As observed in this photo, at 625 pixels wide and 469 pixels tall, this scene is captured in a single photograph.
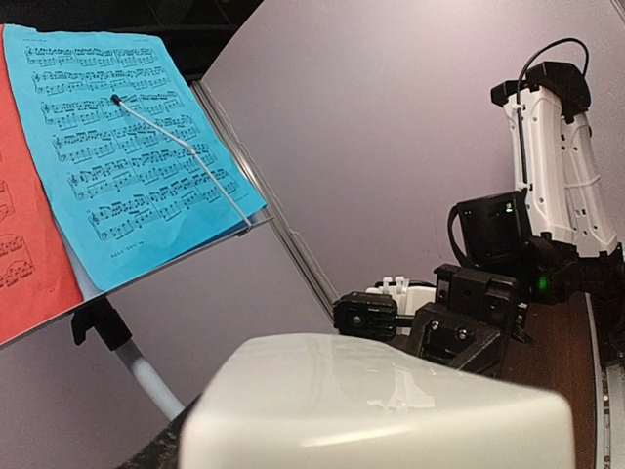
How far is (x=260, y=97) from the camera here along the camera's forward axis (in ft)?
2.737

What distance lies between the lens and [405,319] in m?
0.248

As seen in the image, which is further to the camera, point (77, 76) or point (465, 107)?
point (465, 107)

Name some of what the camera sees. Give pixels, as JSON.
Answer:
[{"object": "metronome", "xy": [381, 405]}]

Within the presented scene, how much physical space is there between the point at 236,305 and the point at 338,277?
1.039 ft

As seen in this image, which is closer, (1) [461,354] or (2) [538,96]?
(1) [461,354]

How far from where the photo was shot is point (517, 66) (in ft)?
1.602

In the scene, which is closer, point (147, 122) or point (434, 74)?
point (147, 122)

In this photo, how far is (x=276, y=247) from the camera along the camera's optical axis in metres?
0.989

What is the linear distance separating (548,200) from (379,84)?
0.492m

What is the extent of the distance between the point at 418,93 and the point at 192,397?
32.95 inches

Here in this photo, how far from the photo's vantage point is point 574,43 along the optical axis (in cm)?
40.2

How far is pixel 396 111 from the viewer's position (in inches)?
26.15

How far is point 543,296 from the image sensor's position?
0.875ft

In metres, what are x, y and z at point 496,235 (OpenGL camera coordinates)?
(0.150, 0.007, -0.255)

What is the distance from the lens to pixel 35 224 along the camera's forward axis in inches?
6.53

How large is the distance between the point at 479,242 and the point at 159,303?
0.682 meters

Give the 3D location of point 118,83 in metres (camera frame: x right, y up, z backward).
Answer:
(-0.209, 0.166, -0.268)
